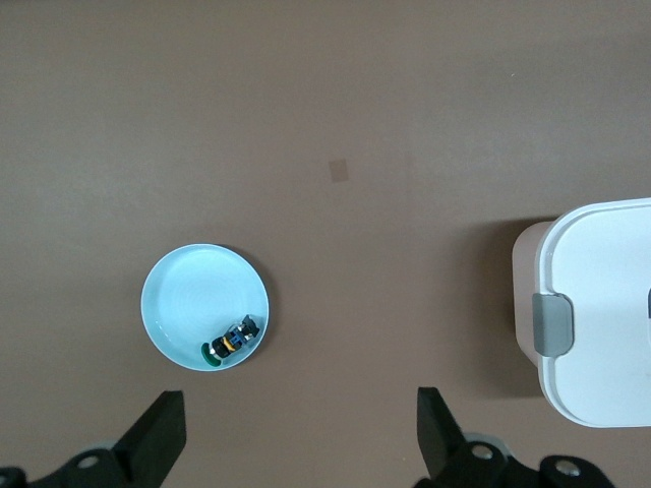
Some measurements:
Measured only along the gripper's pointing direction, how far away from the fingertips is the light-blue plate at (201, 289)?

40.7 centimeters along the approach axis.

Is the light-blue plate left or right of the robot hand?

Left, I think.

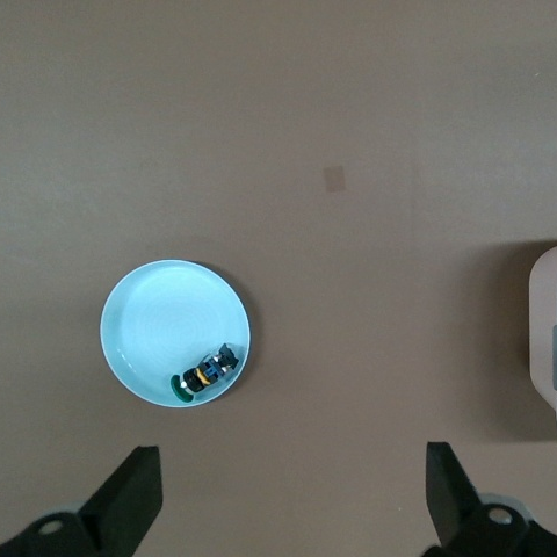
Measured only along the gripper's pointing direction, how far away from the fingertips is the light-blue plate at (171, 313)?

40.0 centimeters along the approach axis.

Is the light-blue plate left or right of the robot hand?

Left, I think.

